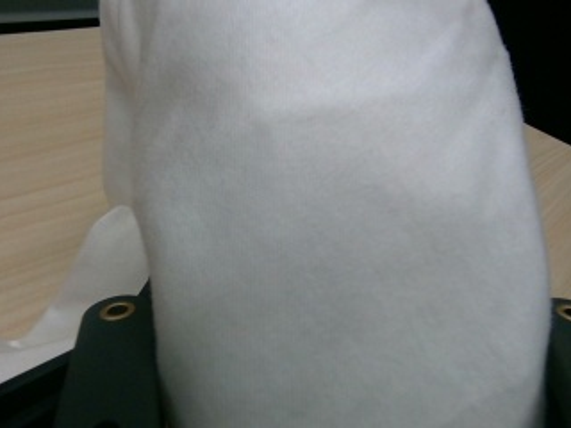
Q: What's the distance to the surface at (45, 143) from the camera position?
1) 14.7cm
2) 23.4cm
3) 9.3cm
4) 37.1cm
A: 2
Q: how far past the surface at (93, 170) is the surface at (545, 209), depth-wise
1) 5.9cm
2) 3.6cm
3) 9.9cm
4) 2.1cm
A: 2
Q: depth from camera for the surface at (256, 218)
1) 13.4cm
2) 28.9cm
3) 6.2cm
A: 3
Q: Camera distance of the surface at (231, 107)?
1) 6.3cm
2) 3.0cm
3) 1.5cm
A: 1
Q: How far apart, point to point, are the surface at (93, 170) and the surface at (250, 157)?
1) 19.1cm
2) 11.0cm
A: 1
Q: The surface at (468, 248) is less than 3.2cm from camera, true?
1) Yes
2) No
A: 2
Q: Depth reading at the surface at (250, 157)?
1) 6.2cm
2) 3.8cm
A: 1
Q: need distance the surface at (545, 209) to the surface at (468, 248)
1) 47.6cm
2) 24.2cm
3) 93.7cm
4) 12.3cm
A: 2
